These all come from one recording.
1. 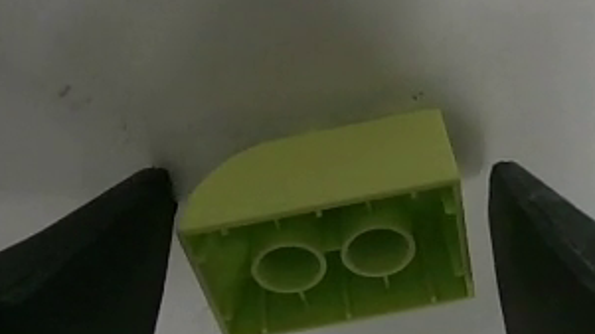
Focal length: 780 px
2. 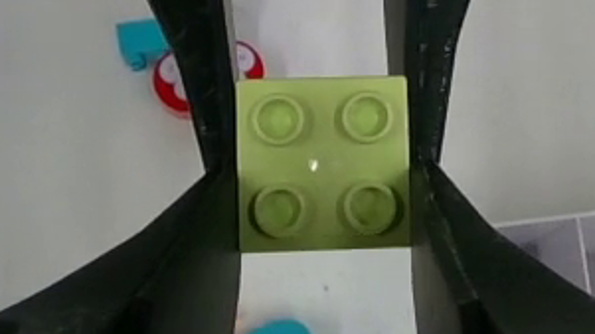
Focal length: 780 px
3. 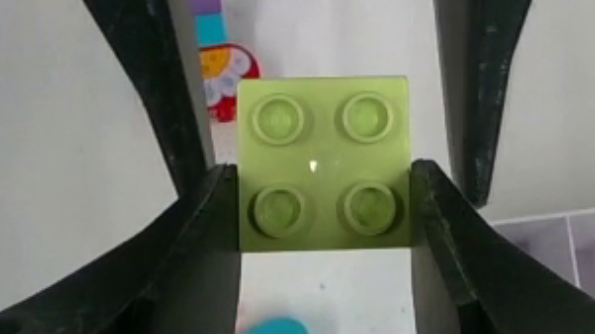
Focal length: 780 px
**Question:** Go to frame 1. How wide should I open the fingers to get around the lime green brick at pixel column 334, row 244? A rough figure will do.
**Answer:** 5 centimetres

